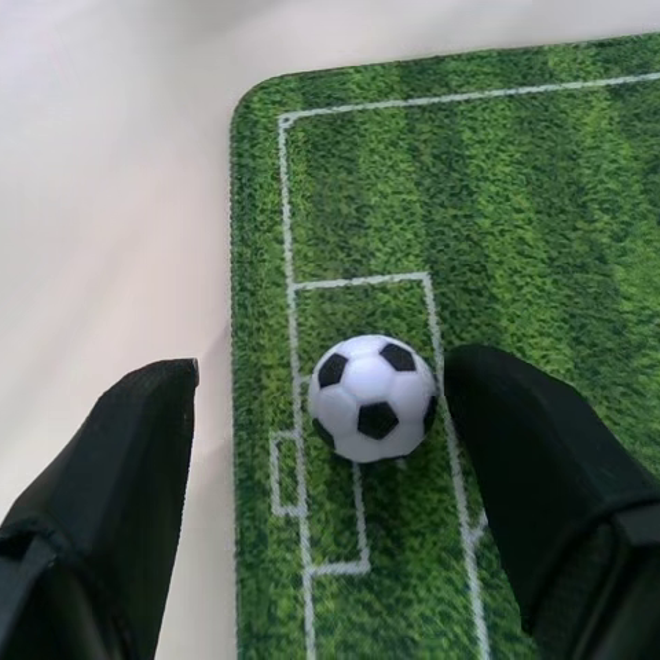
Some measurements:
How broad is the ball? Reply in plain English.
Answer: Close to 2 centimeters.
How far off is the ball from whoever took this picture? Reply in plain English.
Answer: The camera is 9 centimeters from the ball.
